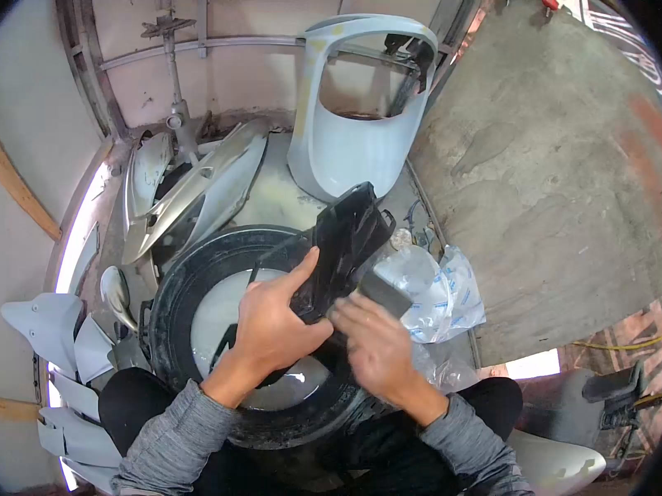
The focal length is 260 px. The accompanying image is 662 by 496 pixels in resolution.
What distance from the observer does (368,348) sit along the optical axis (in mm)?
268

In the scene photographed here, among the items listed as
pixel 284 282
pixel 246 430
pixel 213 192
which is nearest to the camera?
pixel 284 282

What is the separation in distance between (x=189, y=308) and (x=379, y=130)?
0.755 meters

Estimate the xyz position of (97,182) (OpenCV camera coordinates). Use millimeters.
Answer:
(-1026, -308, 743)

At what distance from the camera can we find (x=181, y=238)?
0.686 m

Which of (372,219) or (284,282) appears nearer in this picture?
(284,282)

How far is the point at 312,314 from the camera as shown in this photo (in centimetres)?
26.5

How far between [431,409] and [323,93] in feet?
3.780

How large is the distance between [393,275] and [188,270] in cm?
54.9

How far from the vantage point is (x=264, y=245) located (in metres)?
0.585

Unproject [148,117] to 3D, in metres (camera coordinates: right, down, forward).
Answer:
(-0.774, -0.578, 0.784)

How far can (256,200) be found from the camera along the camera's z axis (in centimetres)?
83.5

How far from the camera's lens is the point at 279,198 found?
0.842m

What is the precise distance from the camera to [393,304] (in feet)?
0.987

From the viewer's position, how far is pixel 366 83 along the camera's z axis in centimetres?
93.8

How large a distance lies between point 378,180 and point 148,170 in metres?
0.747

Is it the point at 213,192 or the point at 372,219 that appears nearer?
the point at 372,219

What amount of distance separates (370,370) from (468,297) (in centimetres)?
47.6

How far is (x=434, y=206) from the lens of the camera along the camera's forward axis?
37.40 inches

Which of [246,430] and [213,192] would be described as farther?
[213,192]

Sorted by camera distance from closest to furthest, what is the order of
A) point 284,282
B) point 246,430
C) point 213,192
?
point 284,282 < point 246,430 < point 213,192

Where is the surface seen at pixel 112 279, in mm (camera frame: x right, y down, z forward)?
(-620, 85, 523)

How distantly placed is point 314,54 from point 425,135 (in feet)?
2.013
